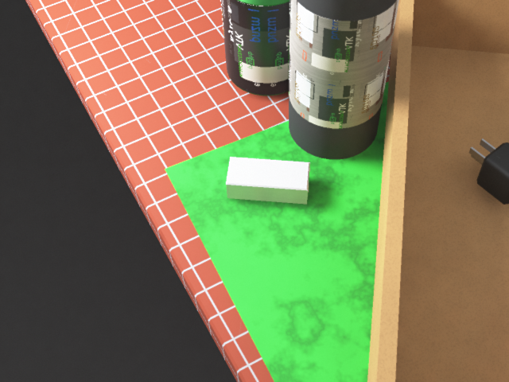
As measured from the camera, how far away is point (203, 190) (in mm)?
602

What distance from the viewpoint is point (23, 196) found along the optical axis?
147.8cm

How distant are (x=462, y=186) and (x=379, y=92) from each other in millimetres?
102

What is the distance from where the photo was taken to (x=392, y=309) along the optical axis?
455 millimetres

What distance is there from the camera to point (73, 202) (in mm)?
1467

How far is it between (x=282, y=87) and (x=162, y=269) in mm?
786

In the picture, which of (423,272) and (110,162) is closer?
(423,272)

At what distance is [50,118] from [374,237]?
1165 mm

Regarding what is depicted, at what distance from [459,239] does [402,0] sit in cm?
20.2

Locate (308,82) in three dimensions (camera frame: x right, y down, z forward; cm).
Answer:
(4.0, -8.0, 55.4)

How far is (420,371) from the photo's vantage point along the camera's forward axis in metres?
0.507

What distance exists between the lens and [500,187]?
0.569 m

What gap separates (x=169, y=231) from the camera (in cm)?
58.2

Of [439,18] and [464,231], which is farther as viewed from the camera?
[439,18]

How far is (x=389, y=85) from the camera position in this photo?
0.647m

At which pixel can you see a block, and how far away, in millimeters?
[268, 180], 580 millimeters

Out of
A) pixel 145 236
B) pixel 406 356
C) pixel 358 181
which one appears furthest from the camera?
pixel 145 236

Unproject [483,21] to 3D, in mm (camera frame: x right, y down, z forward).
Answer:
(199, -147, 650)
